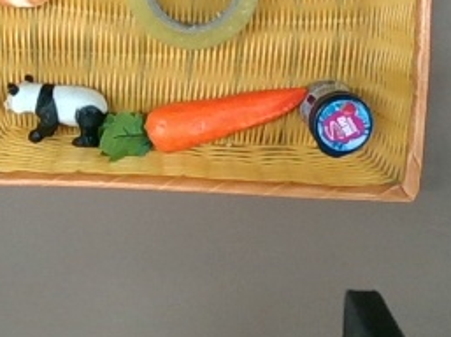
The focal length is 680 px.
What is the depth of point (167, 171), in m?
0.589
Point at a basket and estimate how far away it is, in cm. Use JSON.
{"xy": [358, 30], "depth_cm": 60.2}
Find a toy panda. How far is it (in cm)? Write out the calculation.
Position in the image: (58, 102)
Edges: (6, 104), (103, 124)
Size in pixels = sqrt((103 - 6)^2 + (124 - 104)^2) = 99 px
Actual size: about 8.7 cm
Depth = focal length * actual size / size in pixels = 680 * 8.7 / 99 = 59.8 cm
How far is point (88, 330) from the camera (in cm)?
64.2
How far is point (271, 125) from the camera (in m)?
0.611
